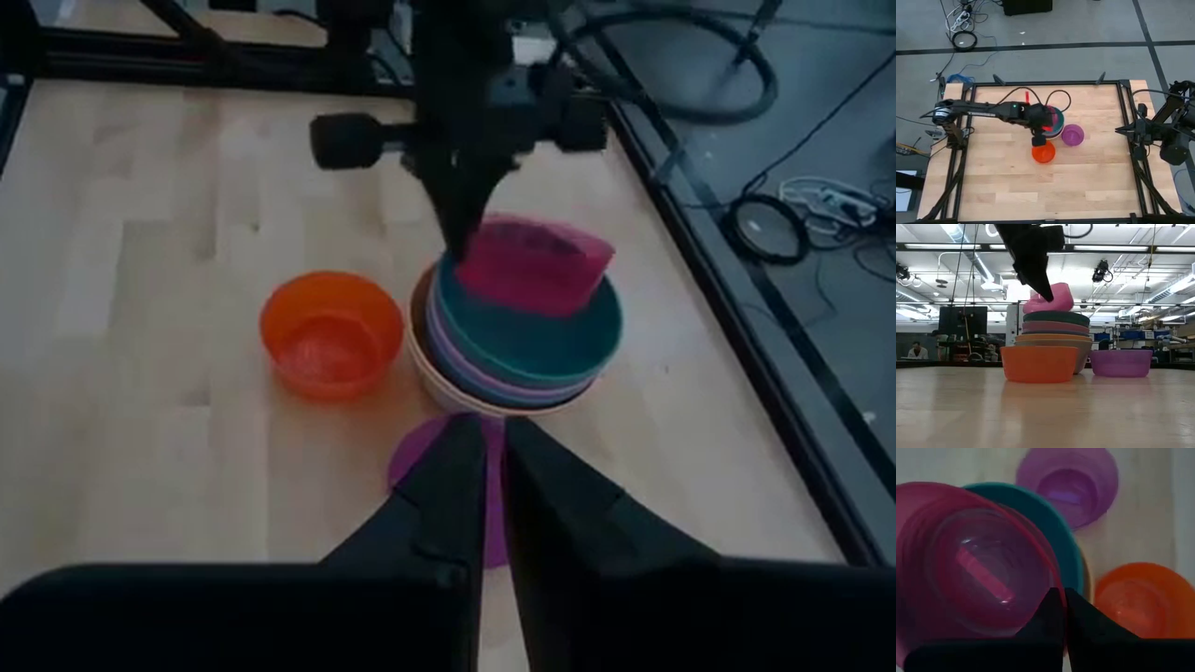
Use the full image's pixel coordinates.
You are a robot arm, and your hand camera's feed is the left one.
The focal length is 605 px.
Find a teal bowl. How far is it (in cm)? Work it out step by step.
Pixel: (544, 334)
Endpoints: (440, 313), (618, 341)
Size in pixels = sqrt((618 - 440)**2 + (341 - 313)**2) = 180 px
Physical size ~ 14.2 cm
Depth = focal length * physical size / size in pixels = 605 * 14.2 / 180 = 47.7 cm
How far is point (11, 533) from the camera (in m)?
0.409
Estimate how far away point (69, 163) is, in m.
0.628
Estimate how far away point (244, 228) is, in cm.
61.5
